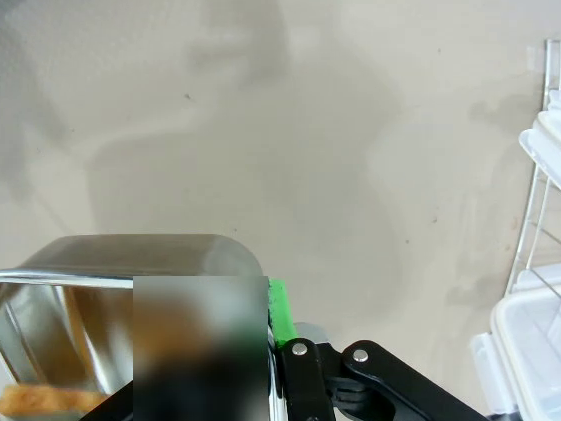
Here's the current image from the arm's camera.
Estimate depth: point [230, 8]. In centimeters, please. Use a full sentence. The camera sees point [230, 8] at a depth of 19.3 centimeters.
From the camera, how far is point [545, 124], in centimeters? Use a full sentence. The z-distance from the camera to point [545, 124] is 16.4 centimeters.
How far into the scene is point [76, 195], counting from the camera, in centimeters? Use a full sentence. Looking through the camera, point [76, 195] is about 22.9 centimeters away.
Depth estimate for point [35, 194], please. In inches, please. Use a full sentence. Point [35, 194] sits 9.1 inches from the camera.
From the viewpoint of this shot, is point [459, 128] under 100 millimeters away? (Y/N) N
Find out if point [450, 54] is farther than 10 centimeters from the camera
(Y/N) Y
